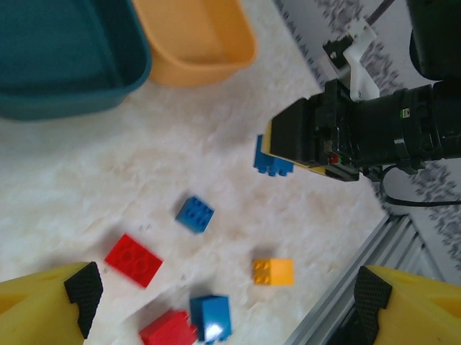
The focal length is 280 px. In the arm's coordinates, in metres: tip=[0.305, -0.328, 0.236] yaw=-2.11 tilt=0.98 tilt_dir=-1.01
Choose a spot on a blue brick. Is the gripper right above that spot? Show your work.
Blue brick: pixel (194, 215)
Where the gripper would land: (96, 281)
Error right in the image: about 0.086 m
Error up in the image: about 0.071 m
Image right, in the arm's axes = (cos(yaw), sin(yaw)) = (cos(-2.11), sin(-2.11)) = (-0.513, -0.858)
Image up, in the arm's axes = (-sin(yaw), cos(yaw)) = (0.858, -0.513)
Move = error right * image right + error up * image up = 0.086 * (-0.513, -0.858) + 0.071 * (0.858, -0.513) = (0.017, -0.110) m
Target = tip + move = (0.305, -0.328) + (0.017, -0.110) = (0.322, -0.438) m
Distance to move = sqrt(0.017^2 + (-0.110)^2) = 0.111 m
Lined up (within 0.02 m)? 0.111 >= 0.02, so no
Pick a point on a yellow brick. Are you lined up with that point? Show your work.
Yellow brick: pixel (269, 271)
Where the gripper would land: (96, 281)
Error right in the image: about 0.185 m
Error up in the image: about 0.015 m
Image right, in the arm's axes = (cos(yaw), sin(yaw)) = (cos(-2.11), sin(-2.11)) = (-0.513, -0.858)
Image up, in the arm's axes = (-sin(yaw), cos(yaw)) = (0.858, -0.513)
Move = error right * image right + error up * image up = 0.185 * (-0.513, -0.858) + 0.015 * (0.858, -0.513) = (-0.082, -0.166) m
Target = tip + move = (0.305, -0.328) + (-0.082, -0.166) = (0.223, -0.494) m
Distance to move = sqrt((-0.082)^2 + (-0.166)^2) = 0.185 m
Lined up (within 0.02 m)? 0.185 >= 0.02, so no
